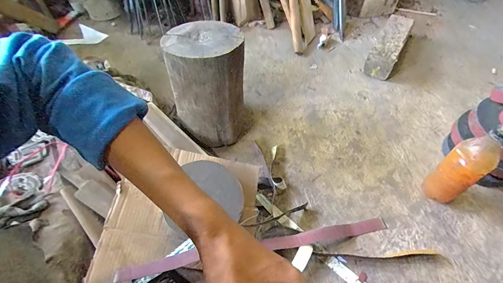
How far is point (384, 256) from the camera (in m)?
0.632
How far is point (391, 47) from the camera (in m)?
1.018
